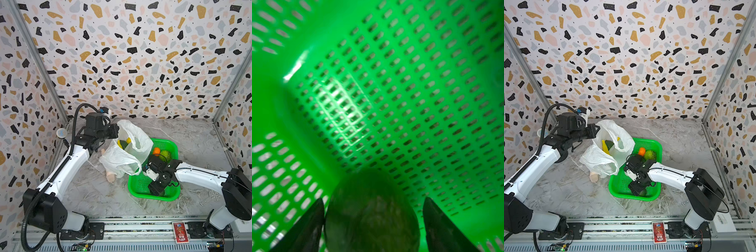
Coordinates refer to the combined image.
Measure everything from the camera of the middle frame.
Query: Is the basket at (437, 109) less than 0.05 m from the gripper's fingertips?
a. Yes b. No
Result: b. No
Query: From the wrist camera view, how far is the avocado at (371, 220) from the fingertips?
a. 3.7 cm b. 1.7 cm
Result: b. 1.7 cm
